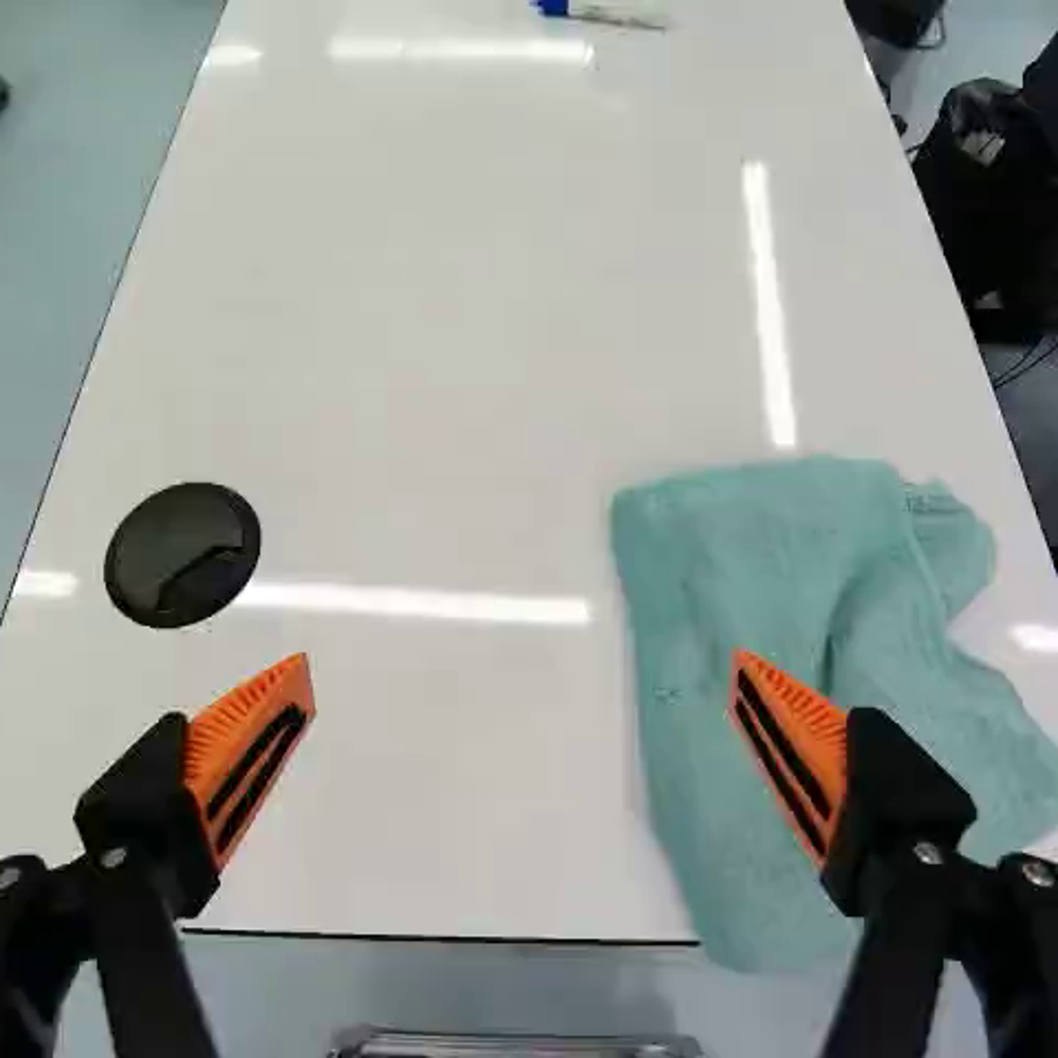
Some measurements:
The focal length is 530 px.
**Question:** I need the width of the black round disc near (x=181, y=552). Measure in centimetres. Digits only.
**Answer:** 8.9

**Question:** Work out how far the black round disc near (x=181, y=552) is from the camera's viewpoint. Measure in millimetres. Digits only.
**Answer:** 308

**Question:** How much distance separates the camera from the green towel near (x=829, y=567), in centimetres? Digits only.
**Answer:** 27.5

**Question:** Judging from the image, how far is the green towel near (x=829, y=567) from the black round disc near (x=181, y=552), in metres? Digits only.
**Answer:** 0.362

